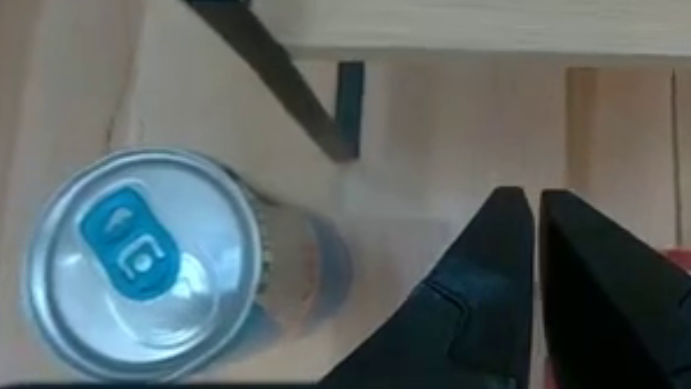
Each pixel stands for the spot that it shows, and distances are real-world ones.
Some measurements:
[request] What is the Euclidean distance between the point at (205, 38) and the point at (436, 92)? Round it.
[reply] 10 centimeters
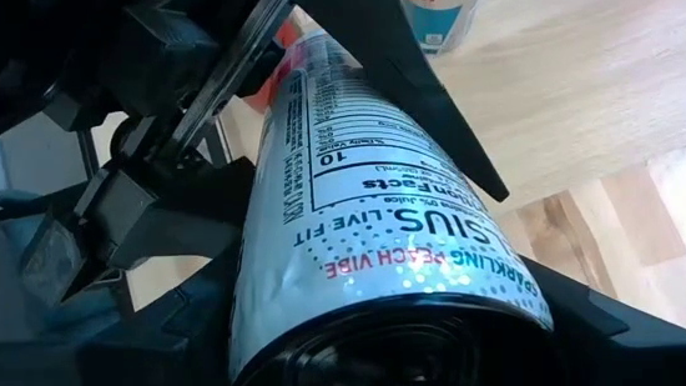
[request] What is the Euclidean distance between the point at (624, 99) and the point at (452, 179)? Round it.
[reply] 26 centimeters
